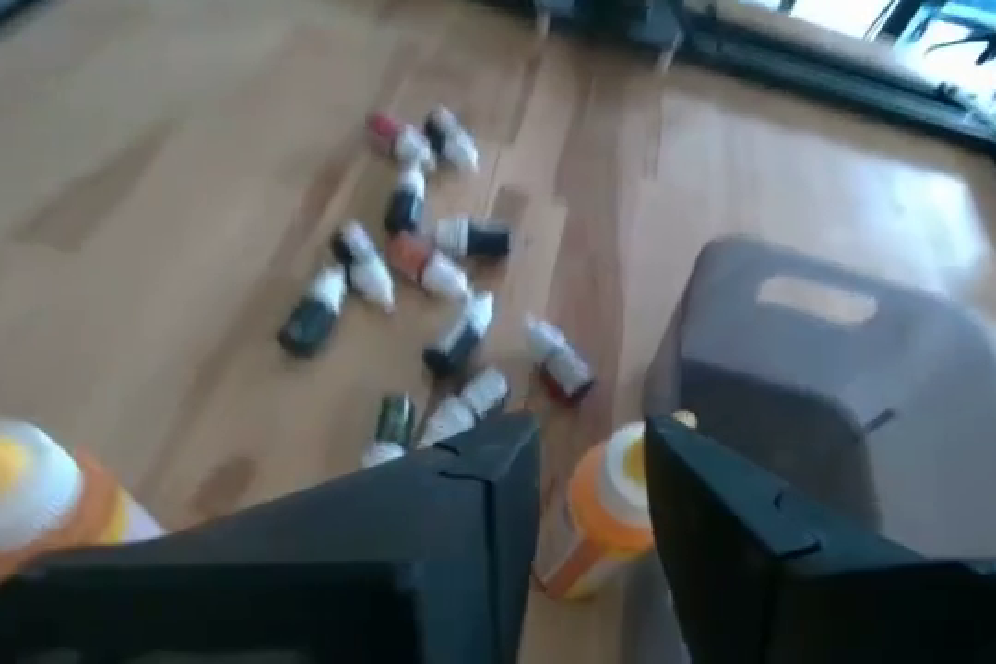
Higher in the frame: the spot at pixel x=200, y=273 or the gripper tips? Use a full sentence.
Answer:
In the frame, the spot at pixel x=200, y=273 appears higher than the gripper tips.
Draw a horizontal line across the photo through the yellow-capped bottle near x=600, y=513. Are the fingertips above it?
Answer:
Yes.
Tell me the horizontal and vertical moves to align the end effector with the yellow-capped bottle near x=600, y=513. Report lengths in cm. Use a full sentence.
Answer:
The planar move that aligns the end effector with the yellow-capped bottle near x=600, y=513 is 0.6 centimeters right and 5.4 centimeters down.
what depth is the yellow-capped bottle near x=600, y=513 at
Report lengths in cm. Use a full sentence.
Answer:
In this image, the depth of the yellow-capped bottle near x=600, y=513 is roughly 17.3 centimeters.
